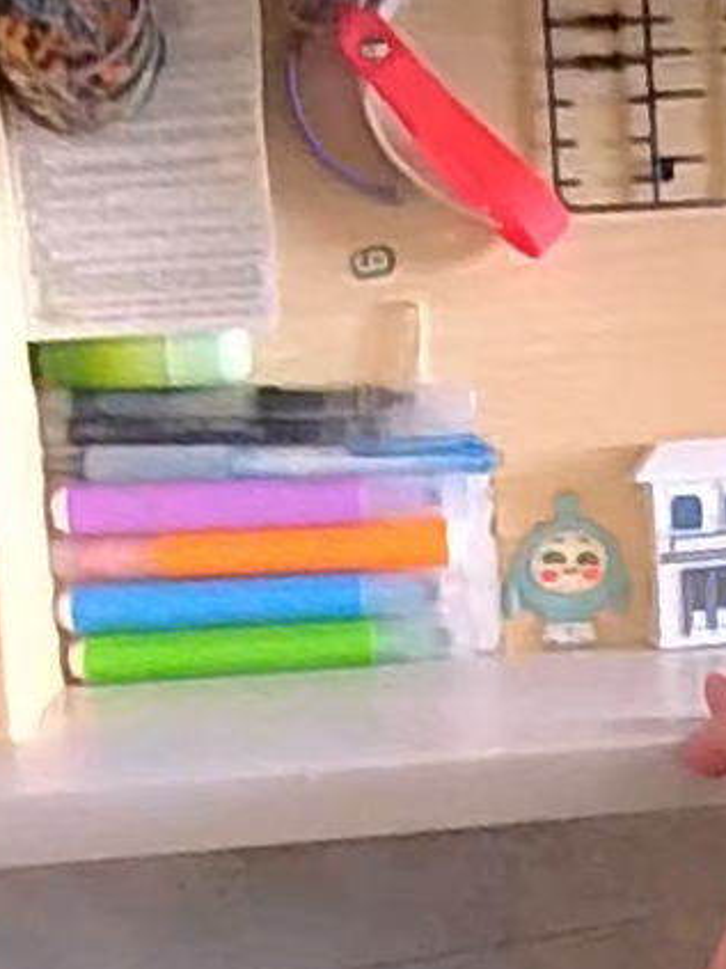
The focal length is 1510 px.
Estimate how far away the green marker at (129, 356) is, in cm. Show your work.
Edges: (31, 370), (254, 356)
Real size parallel to the image plane ≈ 7.1 cm
Apparent size = sqrt((254 - 31)^2 + (370 - 356)^2) = 223 px
Distance = focal length * real size / apparent size = 1510 * 7.1 / 223 = 48.1 cm
